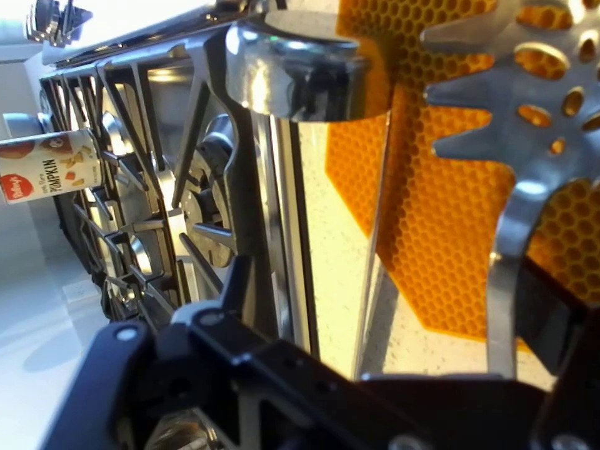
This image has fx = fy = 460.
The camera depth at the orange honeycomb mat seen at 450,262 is 20cm.
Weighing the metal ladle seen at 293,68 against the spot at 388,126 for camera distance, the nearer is the metal ladle seen at 293,68.
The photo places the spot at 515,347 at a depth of 15cm.
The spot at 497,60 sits 14cm from the camera.
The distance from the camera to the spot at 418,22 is 18cm.
